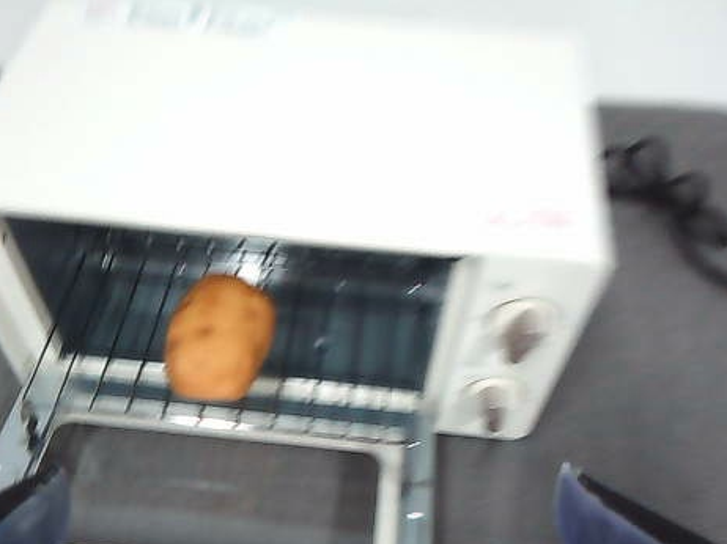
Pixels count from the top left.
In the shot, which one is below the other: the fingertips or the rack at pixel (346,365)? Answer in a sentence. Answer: In the shot, the fingertips are below the rack at pixel (346,365).
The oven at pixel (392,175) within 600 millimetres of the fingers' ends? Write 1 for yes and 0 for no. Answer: 1
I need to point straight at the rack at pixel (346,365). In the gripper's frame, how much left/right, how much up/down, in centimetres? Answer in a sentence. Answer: The in-plane displacement from the gripper axis to the rack at pixel (346,365) amounts to 1.7 centimetres right and 13.2 centimetres down.
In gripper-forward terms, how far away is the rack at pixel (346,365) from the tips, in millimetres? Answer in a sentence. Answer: The fingertips would draw level with the rack at pixel (346,365) after a forward move of 372 millimetres.
